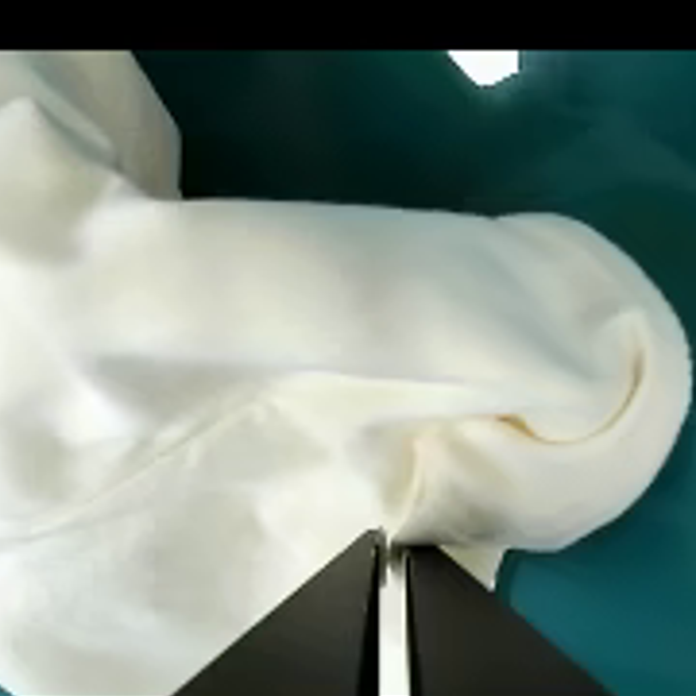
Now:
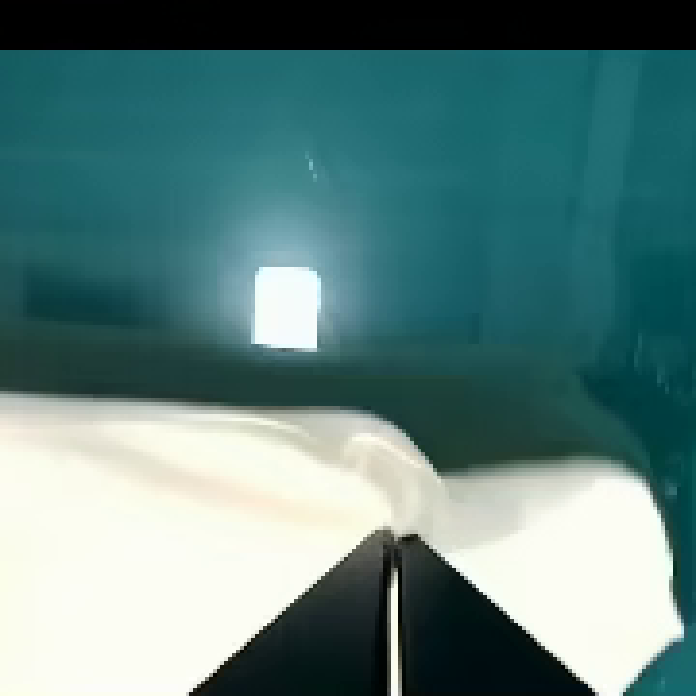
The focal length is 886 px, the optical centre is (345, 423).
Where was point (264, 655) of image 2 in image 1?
on the gripper
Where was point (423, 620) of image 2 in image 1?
on the gripper
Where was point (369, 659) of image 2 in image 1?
on the gripper
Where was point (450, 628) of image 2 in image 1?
on the gripper
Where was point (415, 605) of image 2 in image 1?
on the gripper
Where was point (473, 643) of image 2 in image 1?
on the gripper
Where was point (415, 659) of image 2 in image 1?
on the gripper
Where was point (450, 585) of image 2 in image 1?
on the gripper
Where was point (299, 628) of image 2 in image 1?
on the gripper
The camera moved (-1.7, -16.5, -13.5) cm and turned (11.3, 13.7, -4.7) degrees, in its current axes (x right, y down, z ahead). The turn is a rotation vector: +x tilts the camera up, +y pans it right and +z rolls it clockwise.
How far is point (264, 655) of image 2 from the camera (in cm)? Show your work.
Match in image 1: it moves with the camera, so can't triangulate
Estimated depth ≈ 11.4 cm
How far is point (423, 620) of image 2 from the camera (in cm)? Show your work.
Match in image 1: it moves with the camera, so can't triangulate
Estimated depth ≈ 13.4 cm
